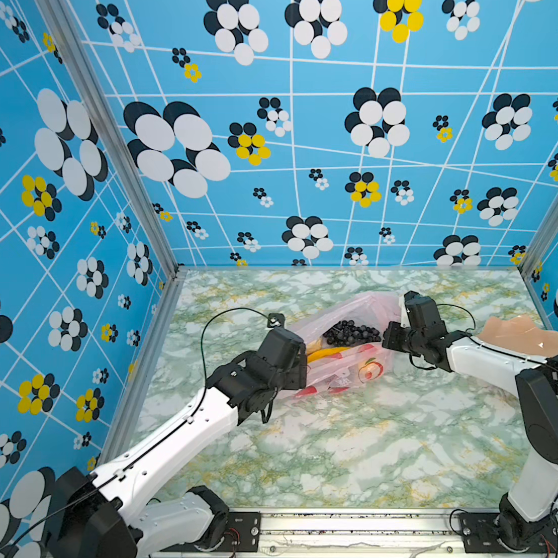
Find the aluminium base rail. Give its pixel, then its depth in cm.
(428, 548), 73.5 cm
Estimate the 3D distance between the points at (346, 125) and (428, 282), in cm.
54.1
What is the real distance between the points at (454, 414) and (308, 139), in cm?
77.8
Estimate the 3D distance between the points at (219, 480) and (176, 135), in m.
0.829
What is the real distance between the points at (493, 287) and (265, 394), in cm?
89.3
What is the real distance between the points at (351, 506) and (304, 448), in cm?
16.0
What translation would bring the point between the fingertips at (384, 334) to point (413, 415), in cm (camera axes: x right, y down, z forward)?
6.2, 19.5, -6.1
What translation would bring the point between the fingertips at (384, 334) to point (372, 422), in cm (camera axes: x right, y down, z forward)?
-4.1, 20.7, -7.6
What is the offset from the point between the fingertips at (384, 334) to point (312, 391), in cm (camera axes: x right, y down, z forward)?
-18.8, 13.2, -7.9
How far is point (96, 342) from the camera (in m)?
0.878
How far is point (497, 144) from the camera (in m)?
0.948
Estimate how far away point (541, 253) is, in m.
1.182
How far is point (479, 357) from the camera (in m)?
0.621
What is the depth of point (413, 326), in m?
0.788
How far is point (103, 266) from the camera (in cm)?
90.6
